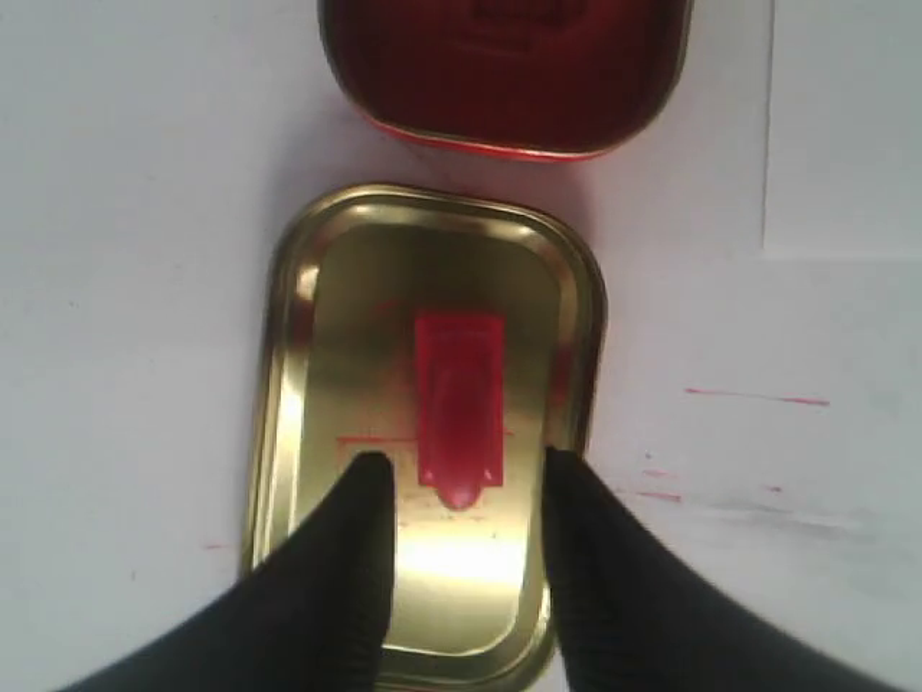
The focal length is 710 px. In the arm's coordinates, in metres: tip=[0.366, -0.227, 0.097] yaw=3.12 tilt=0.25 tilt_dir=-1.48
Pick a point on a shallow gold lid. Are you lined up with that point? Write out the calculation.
Shallow gold lid: pixel (339, 304)
Spot straight below the gripper: (470, 453)
Offset right in the image ≈ -0.035 m
Offset up in the image ≈ 0.026 m
Image right, in the arm's axes = (cos(yaw), sin(yaw)) = (cos(3.12), sin(3.12)) = (-1.000, 0.022)
Image up, in the arm's axes = (-sin(yaw), cos(yaw)) = (-0.022, -1.000)
Move = offset right × image right + offset up × image up = -0.035 × (-1.000, 0.022) + 0.026 × (-0.022, -1.000) = (0.034, -0.027) m
New position = tip + move = (0.366, -0.227) + (0.034, -0.027) = (0.400, -0.254) m
Distance to move = √(0.034² + (-0.027)²) = 0.043 m
Lined up (within 0.02 m)? 0.043 ≥ 0.02, so no
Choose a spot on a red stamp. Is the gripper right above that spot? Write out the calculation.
Red stamp: pixel (461, 408)
Spot straight below the gripper: (470, 453)
Offset right in the image ≈ -0.001 m
Offset up in the image ≈ 0.008 m
Image right, in the arm's axes = (cos(yaw), sin(yaw)) = (cos(3.12), sin(3.12)) = (-1.000, 0.022)
Image up, in the arm's axes = (-sin(yaw), cos(yaw)) = (-0.022, -1.000)
Move = offset right × image right + offset up × image up = -0.001 × (-1.000, 0.022) + 0.008 × (-0.022, -1.000) = (0.001, -0.008) m
New position = tip + move = (0.366, -0.227) + (0.001, -0.008) = (0.367, -0.235) m
Distance to move = √(0.001² + (-0.008)²) = 0.008 m
Lined up (within 0.02 m)? 0.008 < 0.02, so yes
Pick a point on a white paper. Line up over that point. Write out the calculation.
White paper: pixel (843, 129)
Spot straight below the gripper: (470, 453)
Offset right in the image ≈ 0.095 m
Offset up in the image ≈ 0.072 m
Image right, in the arm's axes = (cos(yaw), sin(yaw)) = (cos(3.12), sin(3.12)) = (-1.000, 0.022)
Image up, in the arm's axes = (-sin(yaw), cos(yaw)) = (-0.022, -1.000)
Move = offset right × image right + offset up × image up = 0.095 × (-1.000, 0.022) + 0.072 × (-0.022, -1.000) = (-0.097, -0.070) m
New position = tip + move = (0.366, -0.227) + (-0.097, -0.070) = (0.269, -0.297) m
Distance to move = √((-0.097)² + (-0.070)²) = 0.120 m
Lined up to begin with (within 0.02 m)? 0.120 ≥ 0.02, so no
